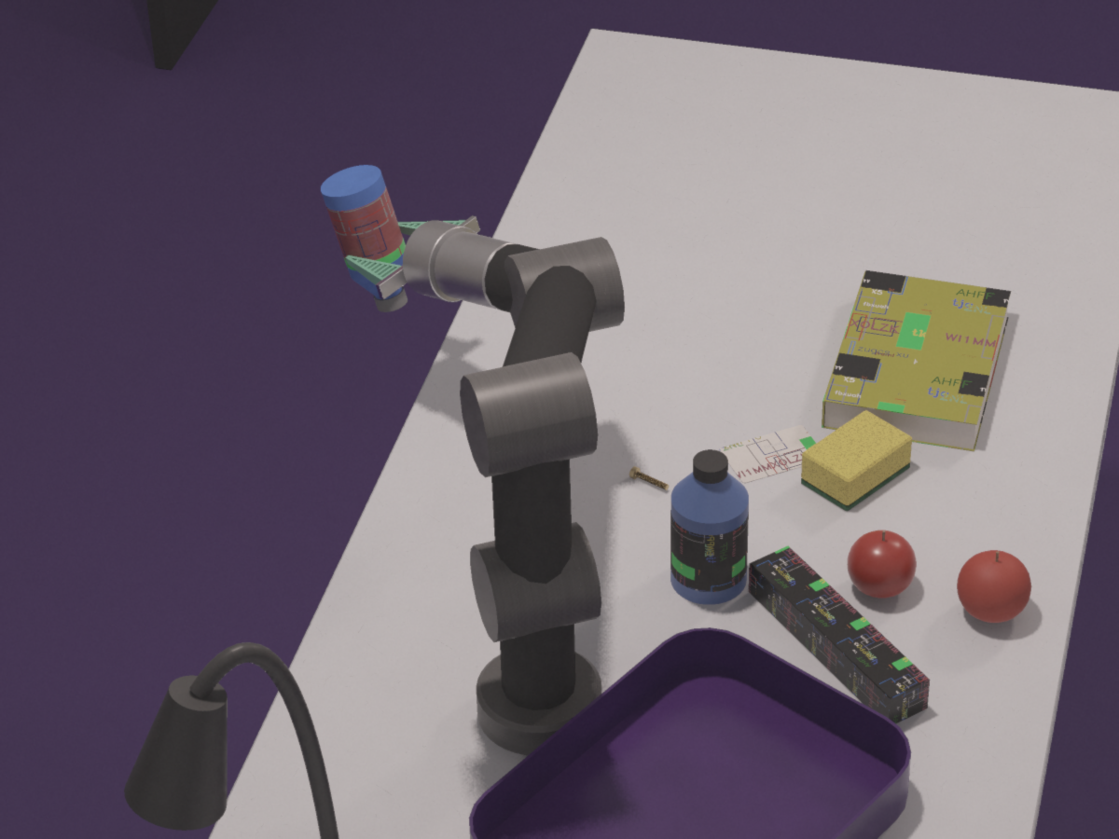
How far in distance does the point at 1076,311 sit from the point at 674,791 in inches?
29.72

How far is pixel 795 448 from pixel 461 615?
1.222 ft

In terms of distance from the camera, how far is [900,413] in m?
2.640

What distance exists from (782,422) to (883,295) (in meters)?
0.186

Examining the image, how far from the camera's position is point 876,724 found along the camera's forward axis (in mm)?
2322

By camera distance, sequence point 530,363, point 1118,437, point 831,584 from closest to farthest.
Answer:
point 530,363
point 831,584
point 1118,437

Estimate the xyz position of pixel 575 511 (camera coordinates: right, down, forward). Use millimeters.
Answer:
(15, 83, 2589)

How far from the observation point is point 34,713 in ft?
12.272

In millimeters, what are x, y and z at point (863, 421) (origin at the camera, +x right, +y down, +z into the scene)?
(277, 2, 2620)

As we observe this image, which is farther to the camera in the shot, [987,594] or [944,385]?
[944,385]

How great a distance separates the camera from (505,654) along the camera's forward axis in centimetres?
232.5

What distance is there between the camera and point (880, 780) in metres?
2.322

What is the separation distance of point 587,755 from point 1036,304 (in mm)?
749

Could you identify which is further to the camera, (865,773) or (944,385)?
(944,385)

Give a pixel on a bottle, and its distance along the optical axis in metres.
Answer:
(366,225), 2.653 metres

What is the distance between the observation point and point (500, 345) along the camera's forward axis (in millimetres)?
2780

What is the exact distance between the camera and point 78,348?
434.0 cm

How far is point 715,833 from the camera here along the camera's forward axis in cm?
228.1

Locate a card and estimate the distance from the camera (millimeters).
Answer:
[768,453], 2645 millimeters
